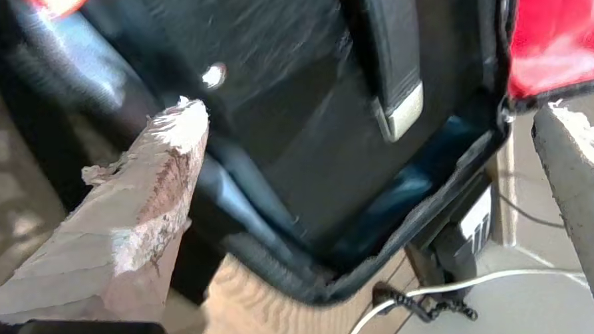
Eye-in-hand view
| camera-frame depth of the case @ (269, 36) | 16.8 cm |
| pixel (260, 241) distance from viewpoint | 19.4 cm |
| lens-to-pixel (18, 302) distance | 6.8 cm |
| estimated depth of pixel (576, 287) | 66.2 cm |
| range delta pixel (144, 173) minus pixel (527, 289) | -60.5 cm |
